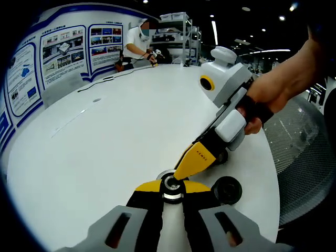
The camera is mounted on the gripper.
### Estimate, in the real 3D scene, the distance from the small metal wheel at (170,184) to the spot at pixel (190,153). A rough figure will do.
Approx. 5 centimetres

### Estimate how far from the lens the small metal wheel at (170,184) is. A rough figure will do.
Approx. 12 centimetres

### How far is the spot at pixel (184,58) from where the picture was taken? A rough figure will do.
Approx. 206 centimetres

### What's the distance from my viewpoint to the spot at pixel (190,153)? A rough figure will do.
Approx. 12 centimetres

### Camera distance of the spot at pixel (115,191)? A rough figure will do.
Approx. 12 centimetres

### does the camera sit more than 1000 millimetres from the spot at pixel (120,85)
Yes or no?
No

